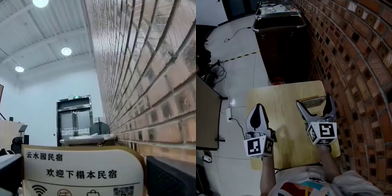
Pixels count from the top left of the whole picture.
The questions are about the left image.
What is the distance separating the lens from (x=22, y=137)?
162.5cm

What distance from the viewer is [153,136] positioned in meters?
0.323

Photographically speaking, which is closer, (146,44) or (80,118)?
(146,44)

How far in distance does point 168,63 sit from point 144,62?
12.6 cm

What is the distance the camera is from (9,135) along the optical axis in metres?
2.432

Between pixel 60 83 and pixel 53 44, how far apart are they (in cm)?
215.2

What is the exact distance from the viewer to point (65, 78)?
525.9 cm

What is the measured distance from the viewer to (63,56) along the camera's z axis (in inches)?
219.71

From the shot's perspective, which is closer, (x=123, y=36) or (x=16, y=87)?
(x=123, y=36)

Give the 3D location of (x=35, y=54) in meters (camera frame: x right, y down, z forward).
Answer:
(-3.460, -2.621, 4.689)

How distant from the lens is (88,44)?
468.9 cm

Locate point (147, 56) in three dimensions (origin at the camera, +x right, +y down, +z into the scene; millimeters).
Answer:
(168, -140, 310)

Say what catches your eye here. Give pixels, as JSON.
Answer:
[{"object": "card", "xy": [83, 194]}]

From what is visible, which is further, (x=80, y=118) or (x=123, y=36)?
(x=80, y=118)

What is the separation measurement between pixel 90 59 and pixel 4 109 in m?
5.667

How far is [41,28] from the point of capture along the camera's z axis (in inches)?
142.17

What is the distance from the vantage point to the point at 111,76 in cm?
107.5

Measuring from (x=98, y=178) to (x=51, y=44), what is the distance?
19.278 ft
